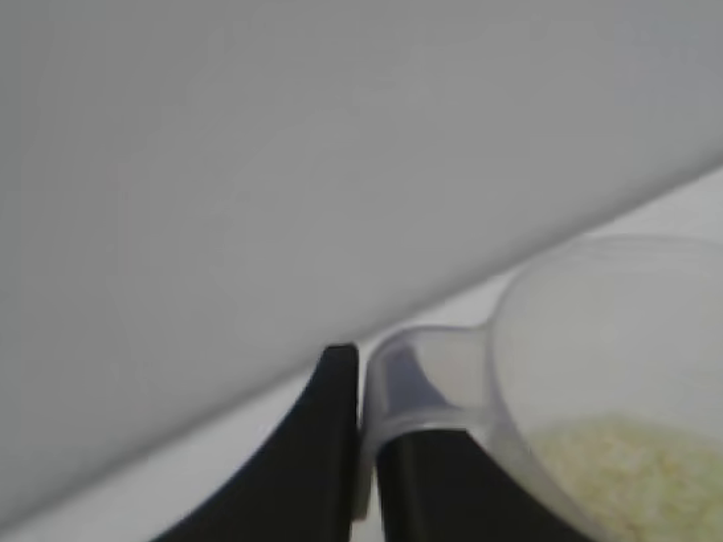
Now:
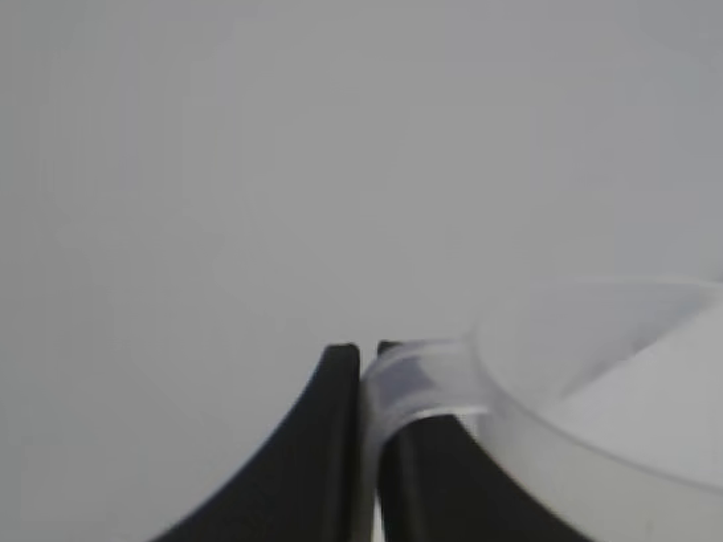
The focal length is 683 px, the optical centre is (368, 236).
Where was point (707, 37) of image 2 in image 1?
out of view
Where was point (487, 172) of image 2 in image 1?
out of view
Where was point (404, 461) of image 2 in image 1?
on the gripper
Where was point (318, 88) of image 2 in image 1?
out of view
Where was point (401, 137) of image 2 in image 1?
out of view
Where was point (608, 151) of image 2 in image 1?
out of view
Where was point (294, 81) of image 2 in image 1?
out of view
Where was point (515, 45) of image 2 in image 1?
out of view
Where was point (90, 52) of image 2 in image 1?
out of view
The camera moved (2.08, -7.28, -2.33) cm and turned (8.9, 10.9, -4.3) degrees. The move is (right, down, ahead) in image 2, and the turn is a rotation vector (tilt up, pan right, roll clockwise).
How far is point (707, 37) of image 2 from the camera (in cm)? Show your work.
Match in image 1: out of view, so can't triangulate
Depth by eye: about 50.2 cm
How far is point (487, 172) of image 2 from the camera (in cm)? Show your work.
Match in image 1: out of view, so can't triangulate
Depth by eye: about 46.0 cm
